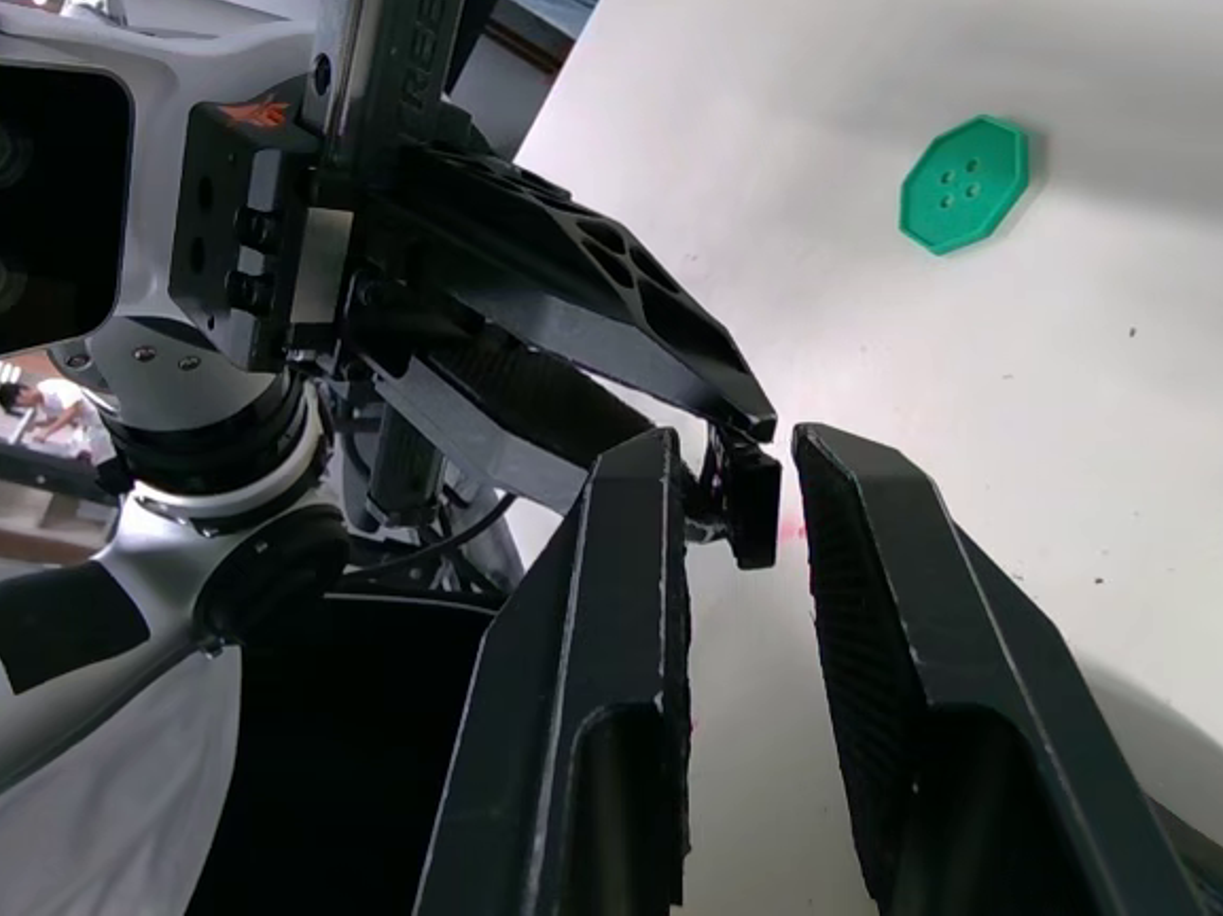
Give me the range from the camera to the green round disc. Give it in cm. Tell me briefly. Maybe 26.3 cm.
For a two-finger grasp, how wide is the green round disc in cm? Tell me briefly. Just about 4.5 cm.
